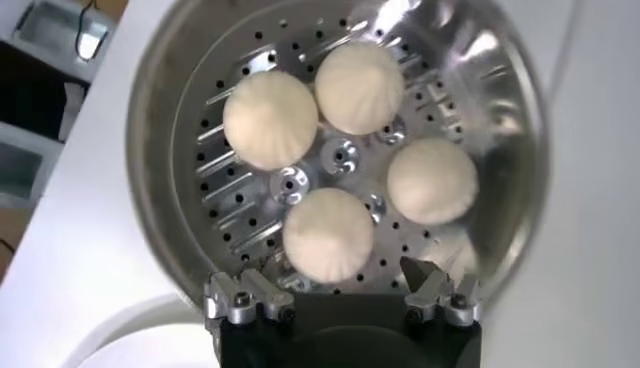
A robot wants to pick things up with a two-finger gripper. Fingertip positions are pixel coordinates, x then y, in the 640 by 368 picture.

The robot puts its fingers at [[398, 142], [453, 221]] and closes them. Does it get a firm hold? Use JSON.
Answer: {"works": true}

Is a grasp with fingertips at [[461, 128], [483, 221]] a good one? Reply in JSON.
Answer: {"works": false, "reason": "slips"}

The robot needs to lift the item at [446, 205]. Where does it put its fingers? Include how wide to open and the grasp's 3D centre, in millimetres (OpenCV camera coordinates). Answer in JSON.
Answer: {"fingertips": [[422, 130], [429, 232]], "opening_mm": 90, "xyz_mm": [91, -6, 293]}

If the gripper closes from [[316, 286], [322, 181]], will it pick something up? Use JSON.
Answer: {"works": true}

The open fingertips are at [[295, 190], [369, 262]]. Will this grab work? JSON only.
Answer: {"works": true}

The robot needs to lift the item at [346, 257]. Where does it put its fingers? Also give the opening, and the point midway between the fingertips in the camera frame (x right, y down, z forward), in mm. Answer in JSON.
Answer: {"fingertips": [[297, 279], [356, 190]], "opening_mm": 90, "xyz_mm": [3, 39, 282]}

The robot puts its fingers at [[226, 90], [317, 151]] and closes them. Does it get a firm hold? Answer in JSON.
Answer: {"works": true}

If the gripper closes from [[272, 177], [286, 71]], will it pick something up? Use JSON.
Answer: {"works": true}

